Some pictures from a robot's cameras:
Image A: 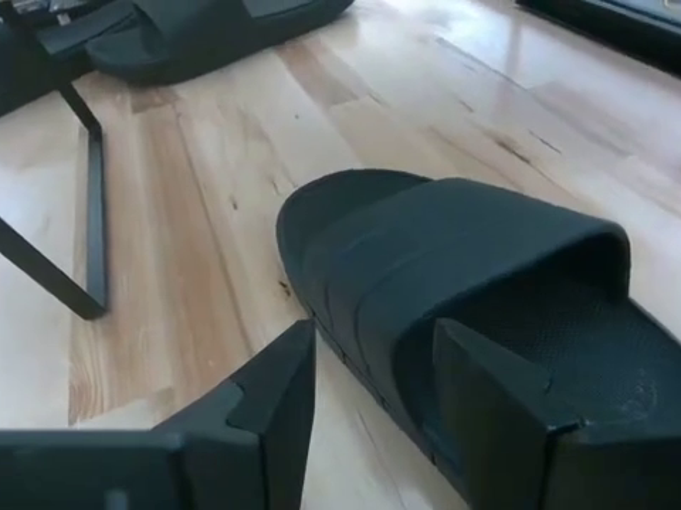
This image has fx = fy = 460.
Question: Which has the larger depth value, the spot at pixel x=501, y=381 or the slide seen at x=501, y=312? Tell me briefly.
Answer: The slide seen at x=501, y=312 is more distant.

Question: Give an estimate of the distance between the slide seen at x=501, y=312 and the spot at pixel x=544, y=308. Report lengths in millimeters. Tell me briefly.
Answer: That's roughly 15 mm.

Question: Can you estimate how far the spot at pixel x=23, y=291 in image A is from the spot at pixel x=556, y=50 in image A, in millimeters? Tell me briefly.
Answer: That's roughly 391 mm.

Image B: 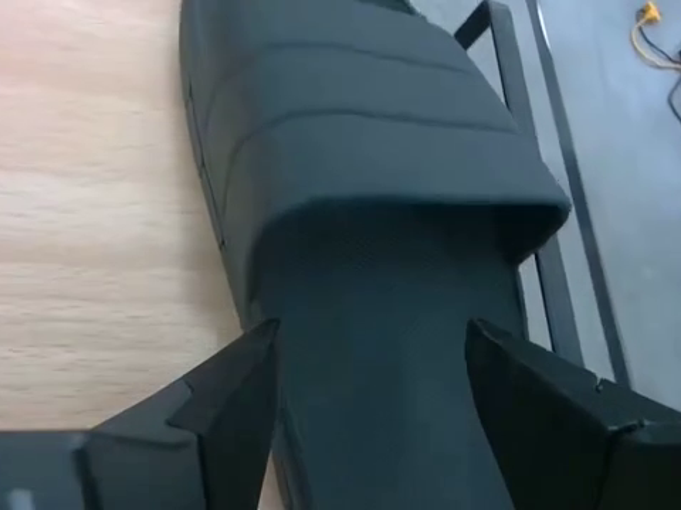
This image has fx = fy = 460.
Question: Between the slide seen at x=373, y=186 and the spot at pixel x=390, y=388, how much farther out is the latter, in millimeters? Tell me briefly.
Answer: Roughly 41 mm farther from the camera.

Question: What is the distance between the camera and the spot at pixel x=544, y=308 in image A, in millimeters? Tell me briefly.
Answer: That's 155 mm.

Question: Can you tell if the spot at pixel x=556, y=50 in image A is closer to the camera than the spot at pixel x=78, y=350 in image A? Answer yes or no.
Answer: No.

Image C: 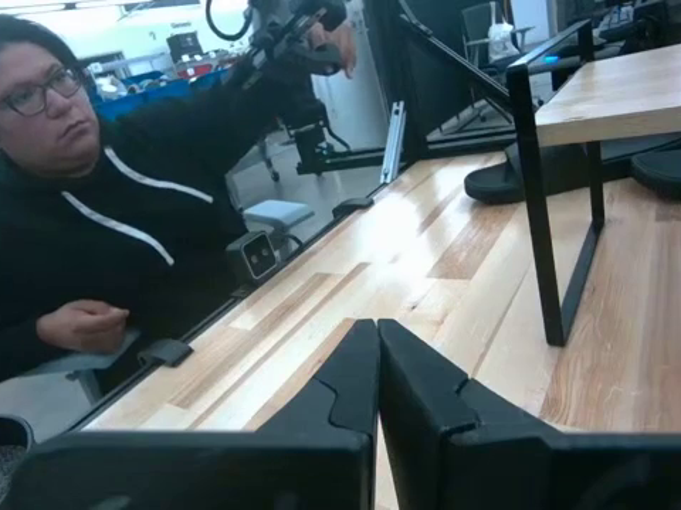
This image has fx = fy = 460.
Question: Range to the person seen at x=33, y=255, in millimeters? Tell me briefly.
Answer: The depth is 476 mm.

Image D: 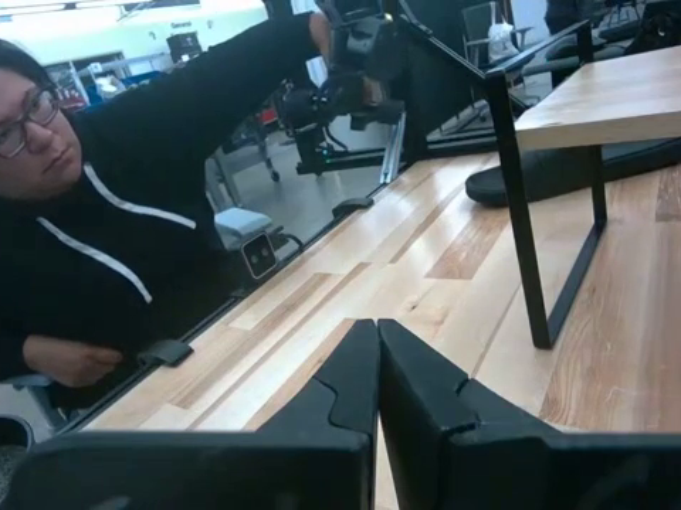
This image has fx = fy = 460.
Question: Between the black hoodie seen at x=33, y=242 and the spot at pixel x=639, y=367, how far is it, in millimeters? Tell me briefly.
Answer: That's roughly 539 mm.

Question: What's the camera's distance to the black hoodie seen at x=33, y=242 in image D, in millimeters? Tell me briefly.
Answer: I'd estimate 471 mm.

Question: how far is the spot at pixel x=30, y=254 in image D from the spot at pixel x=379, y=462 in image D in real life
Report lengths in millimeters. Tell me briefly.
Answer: My estimate is 417 mm.

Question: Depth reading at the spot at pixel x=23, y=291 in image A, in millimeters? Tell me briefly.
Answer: Approximately 233 mm.

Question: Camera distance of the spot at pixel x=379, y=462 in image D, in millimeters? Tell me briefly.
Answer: 256 mm from the camera.

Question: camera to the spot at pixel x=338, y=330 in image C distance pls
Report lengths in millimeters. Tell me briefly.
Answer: 390 mm.

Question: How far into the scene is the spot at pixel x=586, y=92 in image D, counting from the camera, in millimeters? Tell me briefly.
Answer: Around 277 mm.

